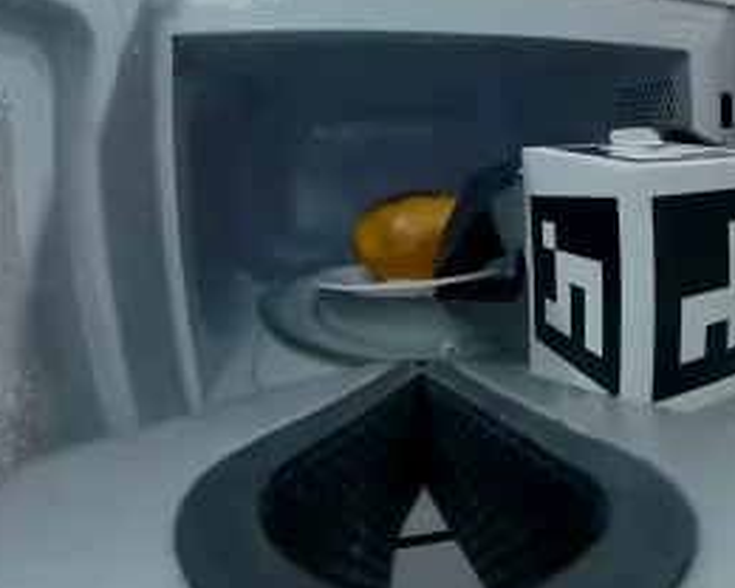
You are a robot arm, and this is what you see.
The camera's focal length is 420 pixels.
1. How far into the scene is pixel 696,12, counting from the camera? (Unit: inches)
6.6in
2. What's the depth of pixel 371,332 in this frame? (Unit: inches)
10.9in
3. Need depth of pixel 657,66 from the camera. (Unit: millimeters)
200mm
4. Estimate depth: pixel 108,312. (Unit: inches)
5.9in
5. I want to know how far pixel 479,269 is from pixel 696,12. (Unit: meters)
0.210m
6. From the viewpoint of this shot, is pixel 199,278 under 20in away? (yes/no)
yes
